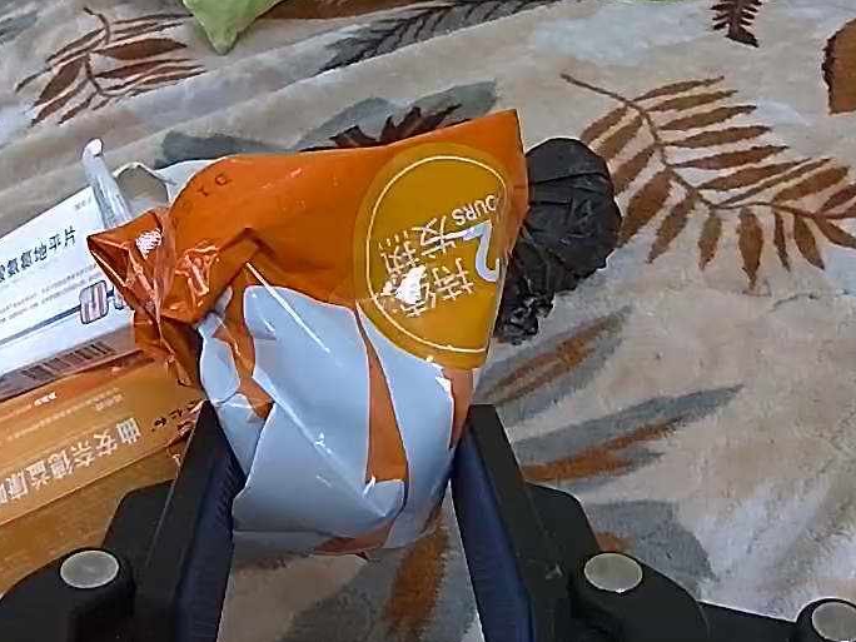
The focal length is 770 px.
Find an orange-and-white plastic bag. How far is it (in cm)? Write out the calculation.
Position in the image: (324, 292)
Opposite edges: (299, 155), (364, 550)
Size in the image = √((364 − 299)² + (550 − 155)²) = 400 px
Real size ≈ 5.9 cm
Depth = focal length × real size / size in the image = 770 × 5.9 / 400 = 11.4 cm
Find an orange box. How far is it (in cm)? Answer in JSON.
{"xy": [25, 483], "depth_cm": 19.8}
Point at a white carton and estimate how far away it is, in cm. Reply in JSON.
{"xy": [25, 314], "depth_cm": 22.9}
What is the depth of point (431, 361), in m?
0.11
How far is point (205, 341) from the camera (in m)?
0.11
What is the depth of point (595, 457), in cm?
20.7
